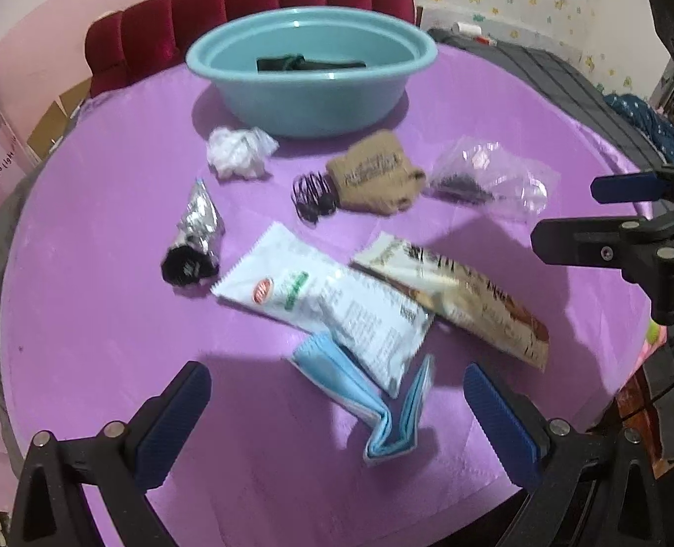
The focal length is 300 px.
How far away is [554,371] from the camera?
0.623 feet

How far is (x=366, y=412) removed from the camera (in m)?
0.15

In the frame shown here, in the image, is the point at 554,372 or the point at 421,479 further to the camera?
the point at 554,372

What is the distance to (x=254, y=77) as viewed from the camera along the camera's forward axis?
0.19 metres

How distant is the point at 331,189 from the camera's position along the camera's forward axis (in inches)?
10.24

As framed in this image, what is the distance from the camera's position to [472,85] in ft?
1.23

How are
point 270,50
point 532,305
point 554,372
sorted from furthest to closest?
point 270,50
point 532,305
point 554,372

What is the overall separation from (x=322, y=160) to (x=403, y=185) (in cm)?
8.9

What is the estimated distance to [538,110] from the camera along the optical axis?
35.8cm

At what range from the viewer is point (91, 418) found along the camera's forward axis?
154 millimetres

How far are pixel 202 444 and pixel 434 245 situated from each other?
229 millimetres

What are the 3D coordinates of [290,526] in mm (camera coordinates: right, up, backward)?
(-29, -159, -140)

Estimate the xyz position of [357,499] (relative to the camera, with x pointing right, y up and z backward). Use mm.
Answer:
(13, -141, -152)

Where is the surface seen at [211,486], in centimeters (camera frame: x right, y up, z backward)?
(-8.1, -13.7, -14.8)

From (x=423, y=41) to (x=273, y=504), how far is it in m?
0.44

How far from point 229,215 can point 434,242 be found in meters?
0.17

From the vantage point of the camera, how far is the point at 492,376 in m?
0.09

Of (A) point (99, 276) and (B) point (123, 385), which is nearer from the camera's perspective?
(B) point (123, 385)

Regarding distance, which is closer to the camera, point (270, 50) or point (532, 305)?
point (532, 305)

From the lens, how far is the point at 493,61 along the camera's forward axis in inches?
35.46

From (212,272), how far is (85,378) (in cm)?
14.5

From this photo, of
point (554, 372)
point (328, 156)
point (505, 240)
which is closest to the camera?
point (554, 372)

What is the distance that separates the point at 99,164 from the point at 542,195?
1.611 ft
